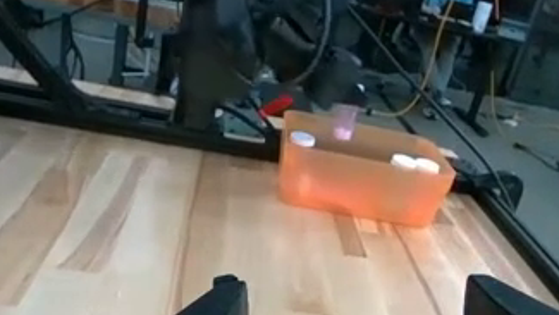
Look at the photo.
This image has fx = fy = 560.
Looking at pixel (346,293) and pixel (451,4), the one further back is pixel (451,4).
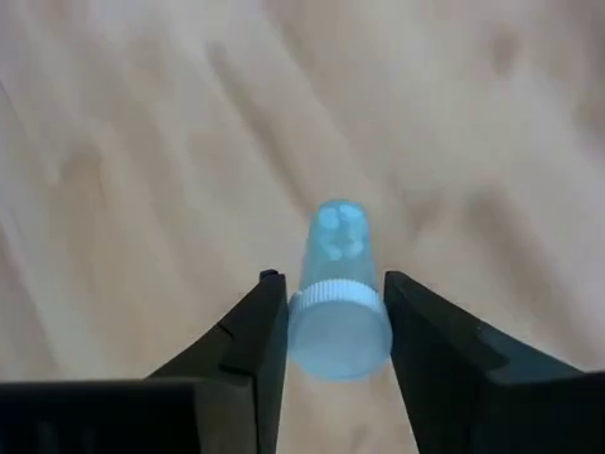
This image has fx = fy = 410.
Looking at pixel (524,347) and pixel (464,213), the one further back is pixel (464,213).
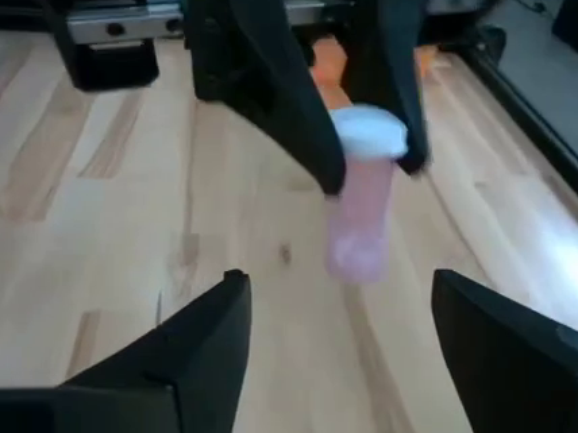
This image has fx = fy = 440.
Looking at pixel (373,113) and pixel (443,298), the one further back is pixel (373,113).
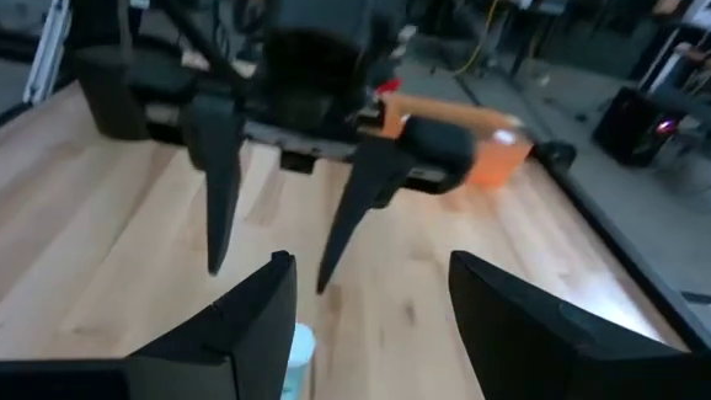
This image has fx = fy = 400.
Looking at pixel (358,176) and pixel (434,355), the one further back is pixel (434,355).
